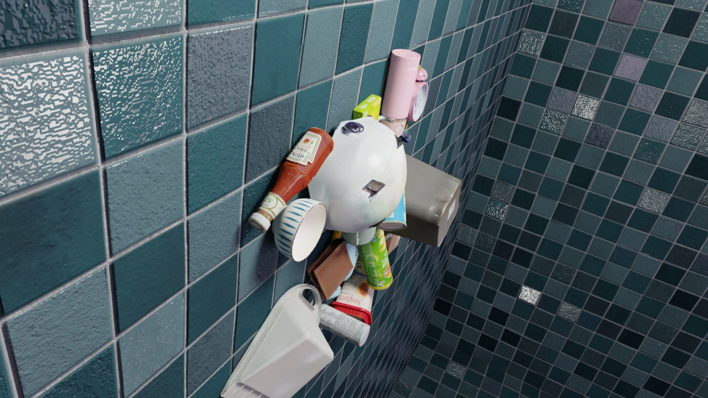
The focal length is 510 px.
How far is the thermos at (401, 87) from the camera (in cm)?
116.9
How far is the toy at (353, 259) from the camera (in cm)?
130.1
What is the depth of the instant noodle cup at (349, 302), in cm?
143.7
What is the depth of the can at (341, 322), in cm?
129.6
